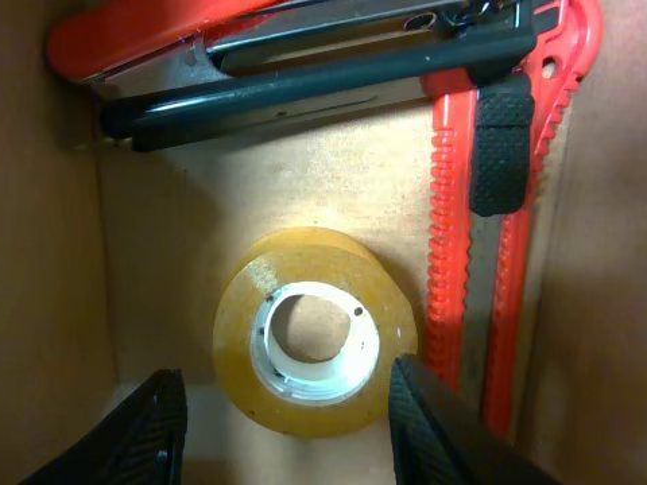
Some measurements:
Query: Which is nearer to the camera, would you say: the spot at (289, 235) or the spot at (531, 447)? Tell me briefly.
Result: Should be the spot at (289, 235).
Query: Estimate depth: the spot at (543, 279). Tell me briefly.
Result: Around 13.1 cm.
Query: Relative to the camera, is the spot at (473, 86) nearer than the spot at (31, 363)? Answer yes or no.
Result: No.
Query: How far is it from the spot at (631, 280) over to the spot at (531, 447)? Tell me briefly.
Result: They're about 6.2 cm apart.
